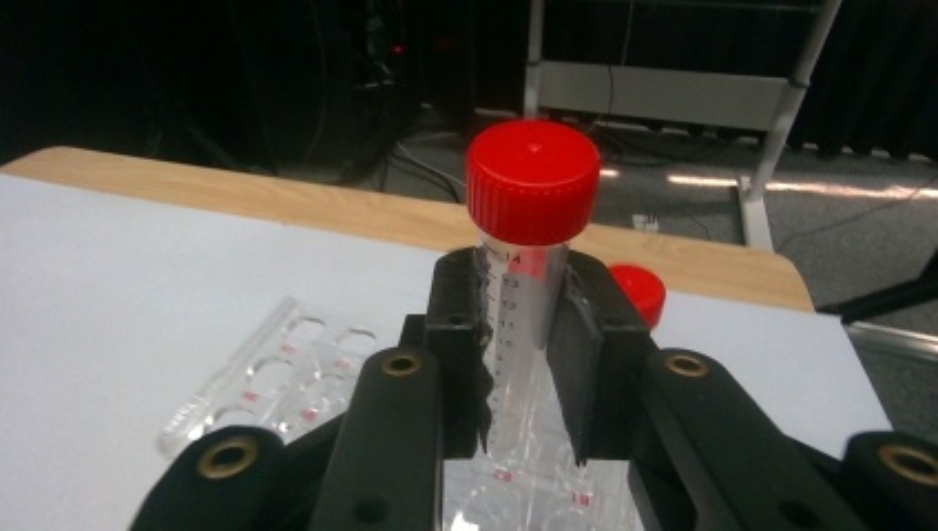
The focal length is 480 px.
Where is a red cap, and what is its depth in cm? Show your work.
Pixel: (532, 160)
Edges: (467, 182), (596, 182)
Apparent size = 596 - 467 = 129 px
True size ≈ 1.7 cm
Distance = focal length × true size / apparent size = 480 × 1.7 / 129 = 6.3 cm
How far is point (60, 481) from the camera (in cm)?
22.6
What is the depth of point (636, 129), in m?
2.030
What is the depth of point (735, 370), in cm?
26.9
